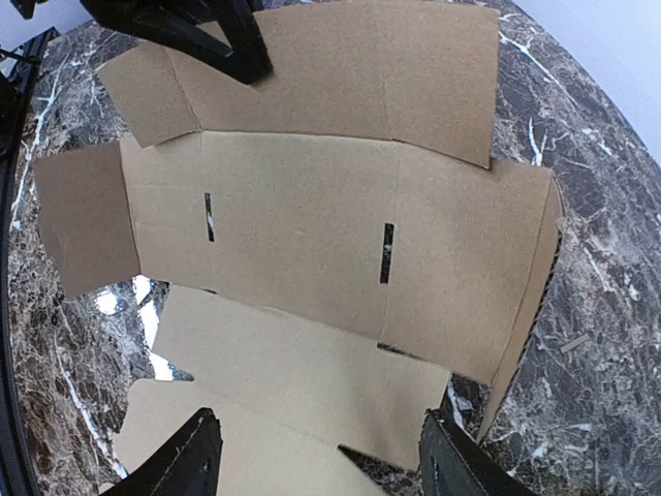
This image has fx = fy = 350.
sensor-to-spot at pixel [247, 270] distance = 7.9 inches
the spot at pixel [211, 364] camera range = 8.5 inches
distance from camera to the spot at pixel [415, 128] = 4.9 inches
